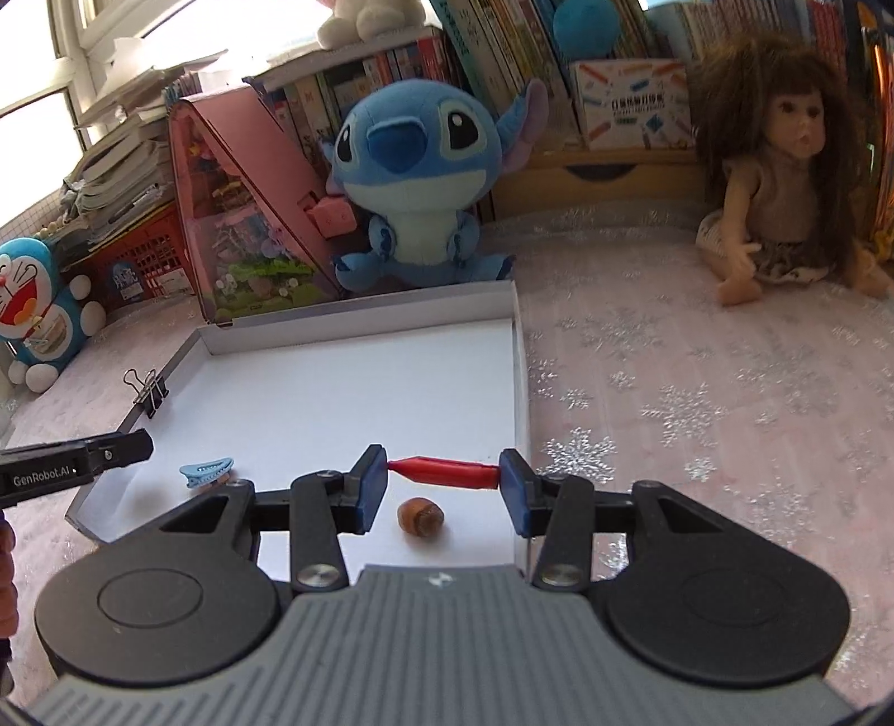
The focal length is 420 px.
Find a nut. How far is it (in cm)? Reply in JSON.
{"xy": [420, 516], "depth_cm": 18.2}
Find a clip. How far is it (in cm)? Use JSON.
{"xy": [148, 388], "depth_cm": 29.0}
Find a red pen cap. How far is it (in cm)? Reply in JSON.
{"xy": [444, 472], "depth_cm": 13.4}
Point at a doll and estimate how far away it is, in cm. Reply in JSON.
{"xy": [782, 190], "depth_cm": 24.8}
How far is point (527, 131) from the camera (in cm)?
34.2
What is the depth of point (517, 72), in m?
0.38
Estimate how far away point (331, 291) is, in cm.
39.0
